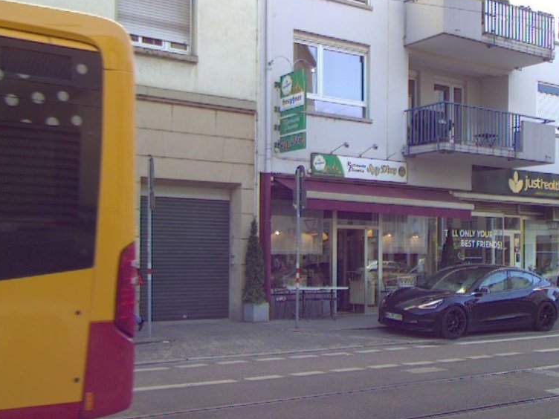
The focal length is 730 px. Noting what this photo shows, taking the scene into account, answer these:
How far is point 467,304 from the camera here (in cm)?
1488

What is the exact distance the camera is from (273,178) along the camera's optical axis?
1709 cm

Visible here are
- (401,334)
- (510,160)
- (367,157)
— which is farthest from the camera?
(510,160)

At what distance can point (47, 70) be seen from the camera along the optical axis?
4.81 metres

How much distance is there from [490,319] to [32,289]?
12.5 metres

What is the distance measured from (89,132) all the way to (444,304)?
35.7 feet

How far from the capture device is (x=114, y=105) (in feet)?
16.5

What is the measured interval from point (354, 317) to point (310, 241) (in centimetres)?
282

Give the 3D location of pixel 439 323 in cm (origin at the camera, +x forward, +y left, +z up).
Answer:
(1443, -318, -218)

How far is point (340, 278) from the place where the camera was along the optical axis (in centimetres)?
2023

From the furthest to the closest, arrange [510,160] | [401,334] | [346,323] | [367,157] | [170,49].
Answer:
1. [510,160]
2. [367,157]
3. [346,323]
4. [401,334]
5. [170,49]

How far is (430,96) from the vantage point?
70.6 feet

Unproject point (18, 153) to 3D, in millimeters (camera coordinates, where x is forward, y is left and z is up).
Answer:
(4748, 1678, 344)

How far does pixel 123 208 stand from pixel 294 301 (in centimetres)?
1017

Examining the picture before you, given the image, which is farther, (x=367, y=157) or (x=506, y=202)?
(x=506, y=202)

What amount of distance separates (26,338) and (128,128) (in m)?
1.53

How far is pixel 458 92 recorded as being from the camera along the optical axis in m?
22.3

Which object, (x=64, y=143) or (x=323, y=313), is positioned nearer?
(x=64, y=143)

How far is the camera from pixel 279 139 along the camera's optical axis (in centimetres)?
1684

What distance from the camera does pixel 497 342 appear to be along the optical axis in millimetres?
12815

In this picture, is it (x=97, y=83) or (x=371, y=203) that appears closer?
(x=97, y=83)

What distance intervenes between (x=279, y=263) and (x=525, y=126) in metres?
7.74

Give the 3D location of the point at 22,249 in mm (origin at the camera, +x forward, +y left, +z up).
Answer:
(4665, 1632, -244)
